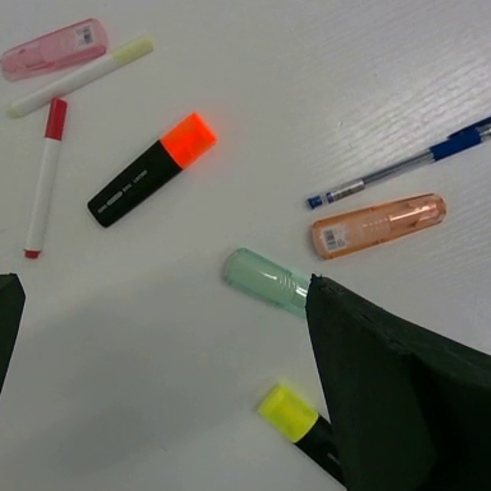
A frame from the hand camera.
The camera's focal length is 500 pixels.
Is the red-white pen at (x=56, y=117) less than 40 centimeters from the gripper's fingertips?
Yes.
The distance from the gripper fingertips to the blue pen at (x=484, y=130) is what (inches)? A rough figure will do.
11 inches.
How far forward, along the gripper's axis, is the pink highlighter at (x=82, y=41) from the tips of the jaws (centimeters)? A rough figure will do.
25 centimeters.
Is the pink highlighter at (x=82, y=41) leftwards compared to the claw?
Yes.
